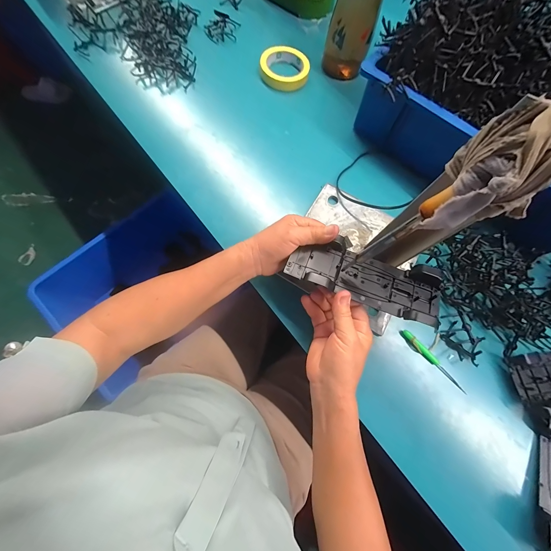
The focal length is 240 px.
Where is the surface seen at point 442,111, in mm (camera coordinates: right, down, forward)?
(248, -245, 360)

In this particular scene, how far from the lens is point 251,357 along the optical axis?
57.8 centimetres

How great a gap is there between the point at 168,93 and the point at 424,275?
595 millimetres

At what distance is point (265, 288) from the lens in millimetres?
373

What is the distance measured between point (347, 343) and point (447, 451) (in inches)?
9.14

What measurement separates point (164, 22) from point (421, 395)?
85.7cm

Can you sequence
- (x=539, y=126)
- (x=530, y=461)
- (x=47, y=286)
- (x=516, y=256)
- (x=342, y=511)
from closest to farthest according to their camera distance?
(x=539, y=126)
(x=342, y=511)
(x=530, y=461)
(x=516, y=256)
(x=47, y=286)

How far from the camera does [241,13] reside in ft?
1.864

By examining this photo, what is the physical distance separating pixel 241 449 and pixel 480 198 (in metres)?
0.355

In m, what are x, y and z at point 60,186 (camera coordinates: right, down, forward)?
(-1.051, -0.433, 1.181)

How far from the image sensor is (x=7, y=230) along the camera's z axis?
1.050 metres

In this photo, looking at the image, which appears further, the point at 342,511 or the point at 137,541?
the point at 342,511

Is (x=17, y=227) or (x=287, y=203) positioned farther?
(x=17, y=227)

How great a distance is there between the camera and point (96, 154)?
1064mm

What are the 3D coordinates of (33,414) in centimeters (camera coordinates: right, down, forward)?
(-19.0, 11.0, 19.0)

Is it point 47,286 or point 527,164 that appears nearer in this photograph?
point 527,164

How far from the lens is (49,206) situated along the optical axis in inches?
45.29

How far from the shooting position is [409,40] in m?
0.344

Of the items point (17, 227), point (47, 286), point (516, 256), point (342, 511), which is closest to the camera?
point (342, 511)

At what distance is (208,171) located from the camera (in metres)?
0.428

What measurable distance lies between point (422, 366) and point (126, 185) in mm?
1403

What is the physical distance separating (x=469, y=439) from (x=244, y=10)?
950mm

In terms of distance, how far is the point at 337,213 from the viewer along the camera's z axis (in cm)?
41.6
